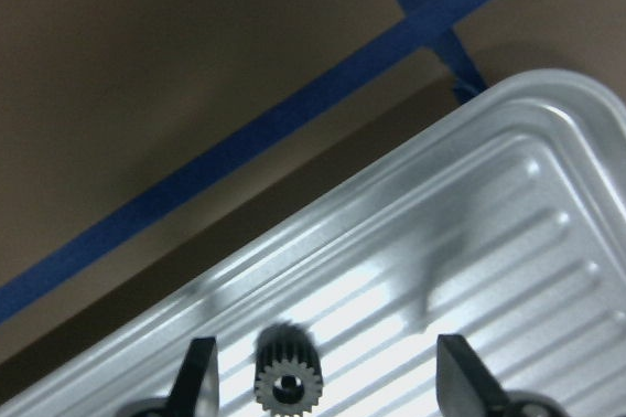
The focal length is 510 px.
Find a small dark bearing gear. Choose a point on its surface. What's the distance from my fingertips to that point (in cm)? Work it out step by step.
Where the fingertips would meet: pixel (325, 360), depth ≈ 16.0 cm
Small dark bearing gear: pixel (289, 373), depth ≈ 15.6 cm
Forward = object depth − fingertip depth = 15.6 − 16.0 = -0.4 cm
Right of the fingertips ≈ -1.1 cm
Down from the fingertips ≈ 0.3 cm
Straight-line distance = √(forward² + right² + down²) = √((-0.4)² + (-1.1)² + 0.3²) = 1.2 cm
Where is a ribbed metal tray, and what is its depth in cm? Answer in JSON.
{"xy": [489, 231], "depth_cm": 16.2}
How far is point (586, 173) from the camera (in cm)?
15.8
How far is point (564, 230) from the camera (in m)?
0.162
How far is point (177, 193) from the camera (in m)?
0.162
